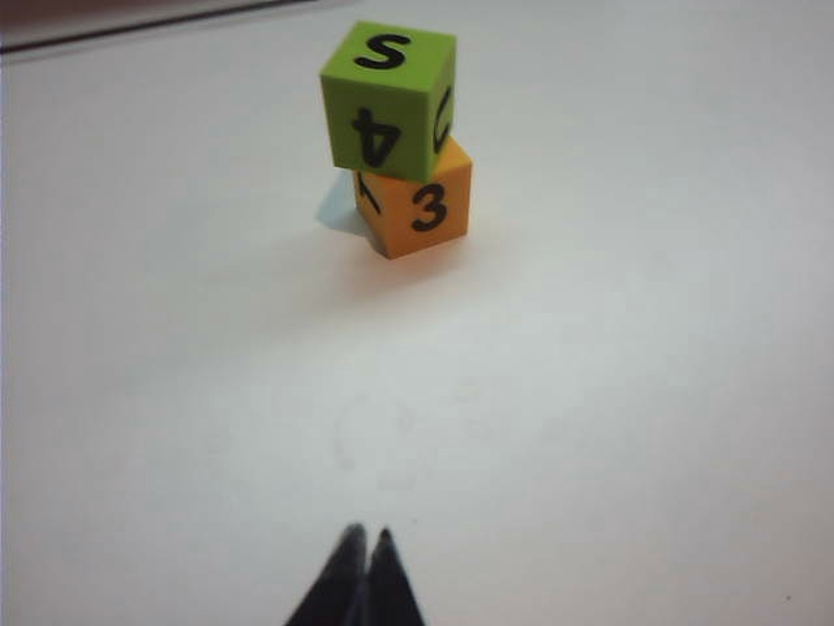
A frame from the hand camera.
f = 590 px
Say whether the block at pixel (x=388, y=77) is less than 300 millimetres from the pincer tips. Yep
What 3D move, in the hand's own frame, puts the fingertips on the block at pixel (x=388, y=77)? 10 millimetres to the left, then 44 millimetres up, then 215 millimetres forward
